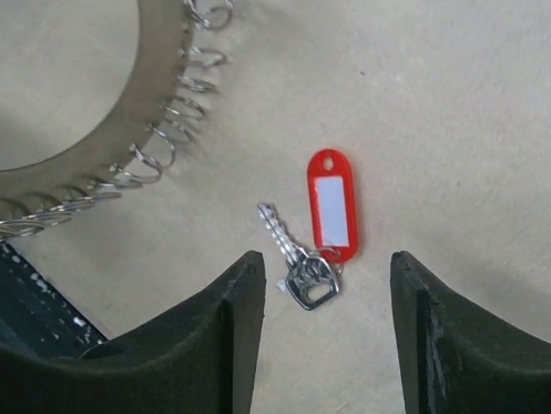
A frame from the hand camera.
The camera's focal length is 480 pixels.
the red-headed key end-to-end length	0.049 m
